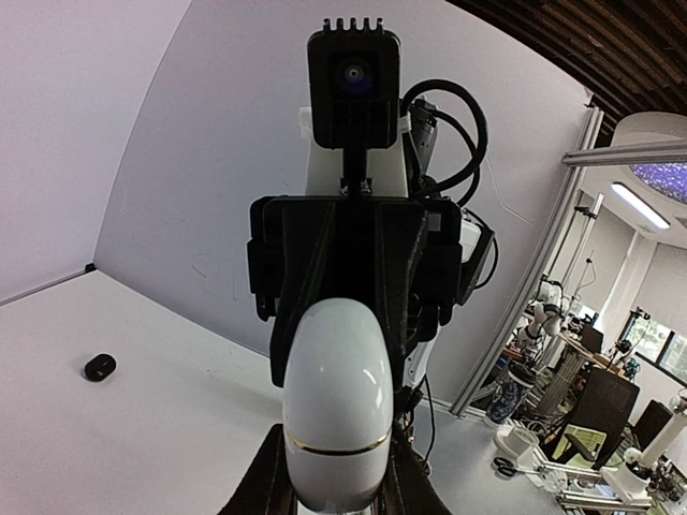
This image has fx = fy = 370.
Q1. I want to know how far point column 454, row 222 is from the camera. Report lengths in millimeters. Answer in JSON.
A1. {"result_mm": 171}

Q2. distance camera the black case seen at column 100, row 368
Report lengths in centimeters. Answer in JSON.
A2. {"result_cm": 48.8}

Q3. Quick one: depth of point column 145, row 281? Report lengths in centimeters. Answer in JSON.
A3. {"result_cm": 84.8}

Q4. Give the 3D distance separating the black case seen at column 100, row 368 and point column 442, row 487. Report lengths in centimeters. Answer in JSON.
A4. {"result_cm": 64.2}

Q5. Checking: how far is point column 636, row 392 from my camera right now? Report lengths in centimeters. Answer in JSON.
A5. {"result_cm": 153.3}

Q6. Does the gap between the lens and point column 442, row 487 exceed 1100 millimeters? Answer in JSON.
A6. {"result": false}

